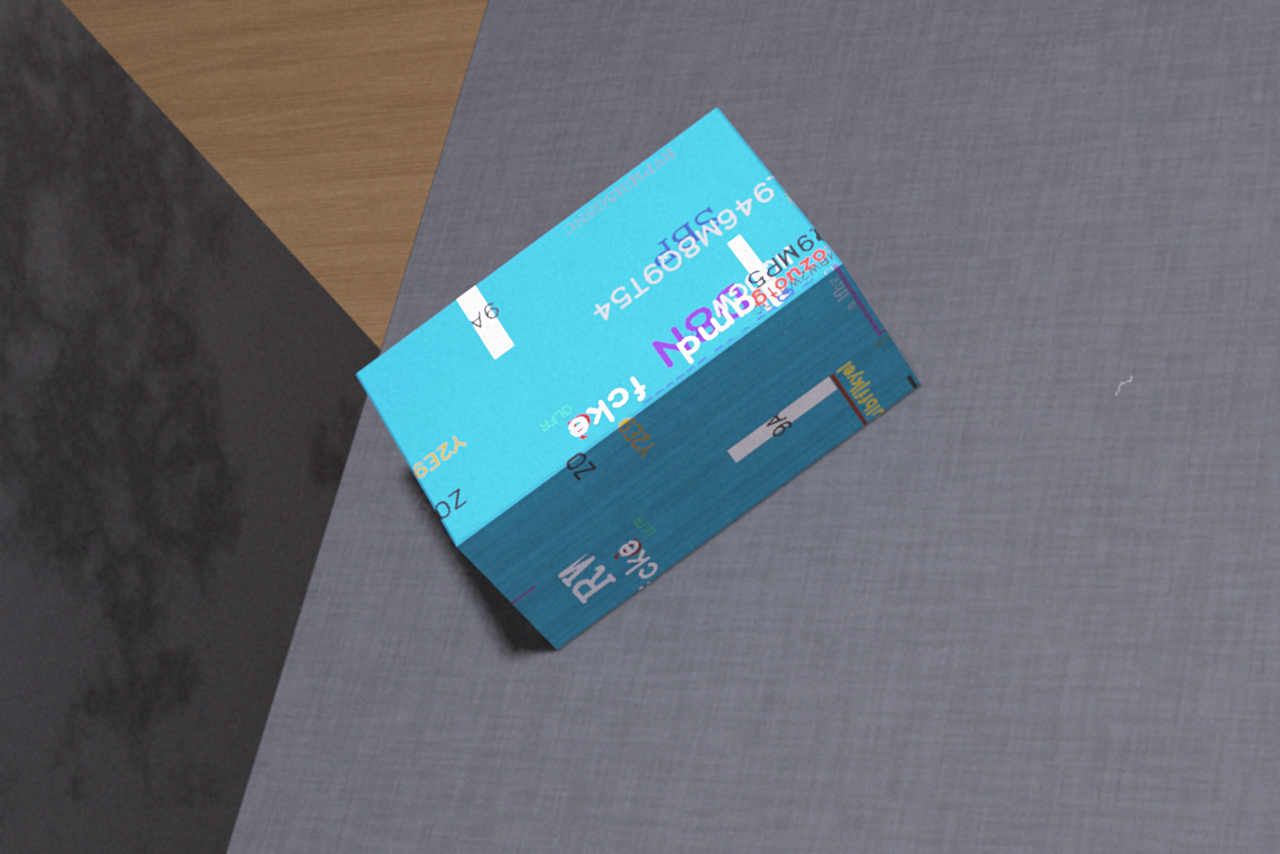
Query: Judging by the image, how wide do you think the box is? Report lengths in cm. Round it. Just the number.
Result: 13
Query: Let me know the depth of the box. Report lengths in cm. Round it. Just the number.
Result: 79
